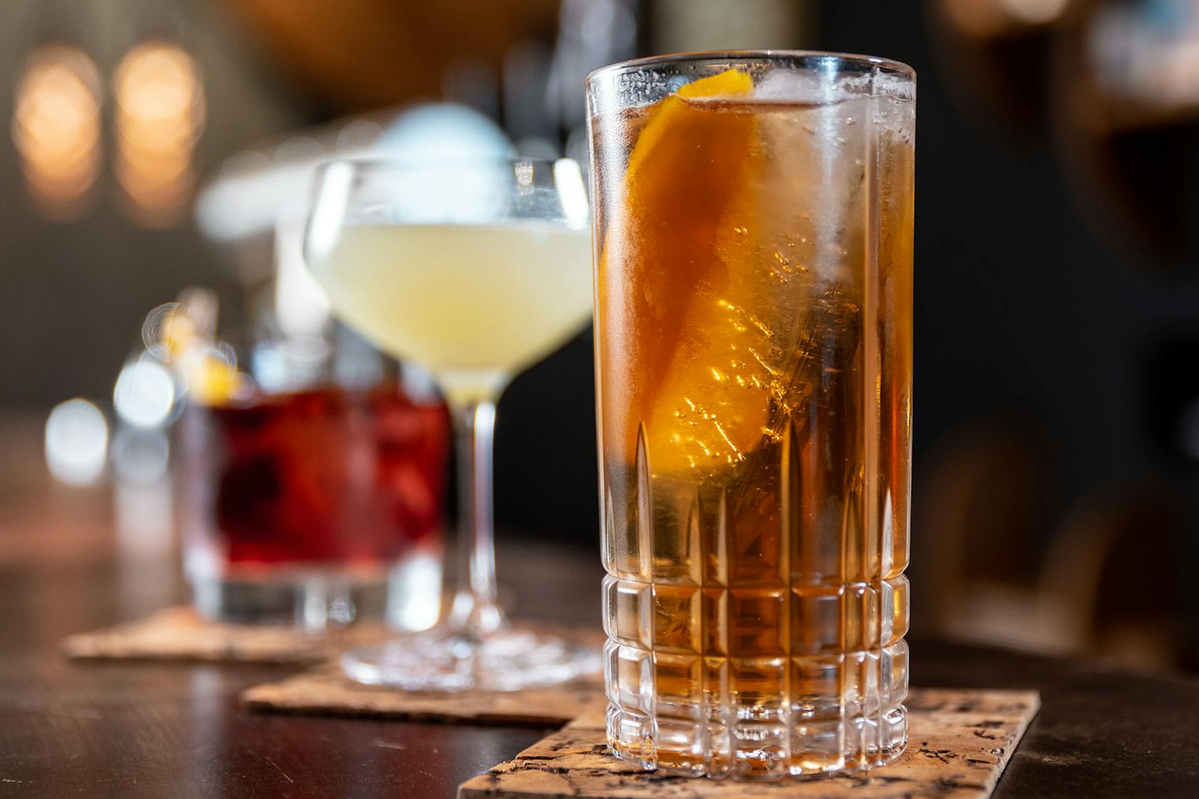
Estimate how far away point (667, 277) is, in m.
0.488
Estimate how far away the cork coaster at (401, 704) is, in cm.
56.4
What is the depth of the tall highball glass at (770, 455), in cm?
48.7
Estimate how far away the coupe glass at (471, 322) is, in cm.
65.9
